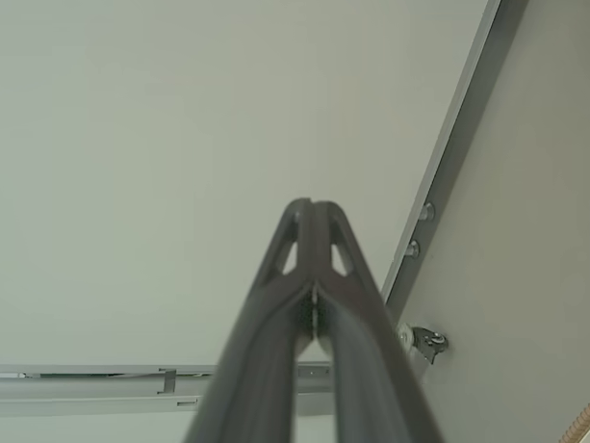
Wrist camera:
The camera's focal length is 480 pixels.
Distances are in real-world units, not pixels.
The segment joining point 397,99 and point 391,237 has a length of 11.3 in.
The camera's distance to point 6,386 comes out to 35.5 in.
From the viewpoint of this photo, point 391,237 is 37.0 in away.
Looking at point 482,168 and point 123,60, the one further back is point 482,168.
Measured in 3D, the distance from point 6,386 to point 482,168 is 38.4 in.
